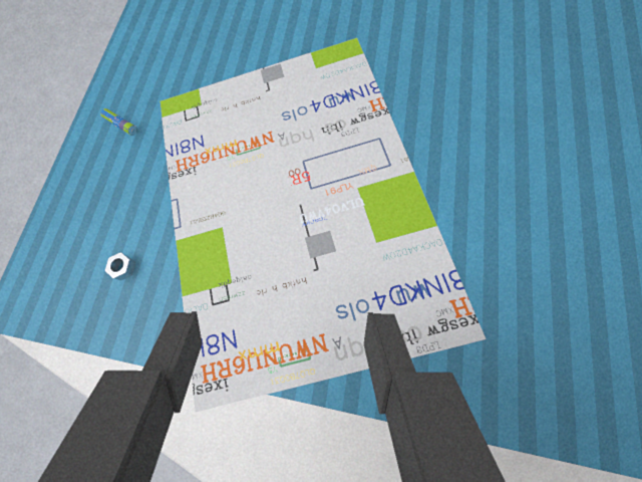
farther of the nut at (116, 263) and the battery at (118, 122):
The battery.
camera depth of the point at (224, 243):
28.3cm.
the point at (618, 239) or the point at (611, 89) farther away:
The point at (611, 89).
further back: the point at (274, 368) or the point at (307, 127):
The point at (307, 127).
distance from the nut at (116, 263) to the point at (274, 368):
16.3cm.
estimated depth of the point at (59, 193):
31.6cm.
